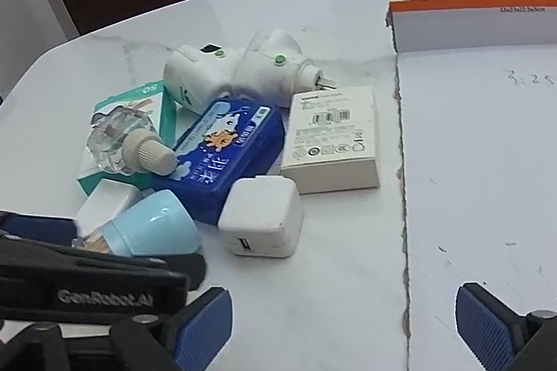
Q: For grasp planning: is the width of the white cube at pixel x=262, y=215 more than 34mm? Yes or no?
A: Yes
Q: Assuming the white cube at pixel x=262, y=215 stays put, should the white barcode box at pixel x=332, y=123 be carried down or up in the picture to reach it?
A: Down
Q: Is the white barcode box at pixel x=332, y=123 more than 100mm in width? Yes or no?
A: No
